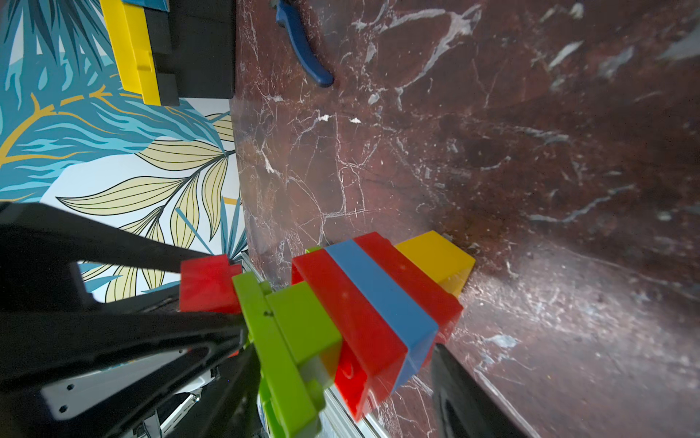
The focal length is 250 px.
> Which is the more distant of the spot at 137,396 and the spot at 515,59?
(A) the spot at 137,396
(B) the spot at 515,59
(B)
> I want to know how far the spot at 84,287 is from the camera.
(A) 11 centimeters
(B) 37 centimeters
(C) 6 centimeters
(D) 20 centimeters
(A)
> Camera distance of the spot at 274,231?
(A) 99 centimeters
(B) 21 centimeters
(C) 45 centimeters
(C)
> What distance separates the spot at 196,314 from the spot at 84,287?
(A) 6 centimeters
(B) 10 centimeters
(C) 18 centimeters
(A)
> Could you estimate how far the spot at 354,310 is from the camera?
(A) 7 centimeters
(B) 5 centimeters
(C) 3 centimeters
(D) 10 centimeters
(D)
> Range to the spot at 582,108?
(A) 5 centimeters
(B) 10 centimeters
(C) 1 centimeter
(D) 2 centimeters
(B)
> Give me the range from the camera to the spot at 196,314.
(A) 16 centimeters
(B) 9 centimeters
(B)
> Checking: how far is the spot at 354,310 from the spot at 515,59?
(A) 19 centimeters
(B) 13 centimeters
(C) 9 centimeters
(B)
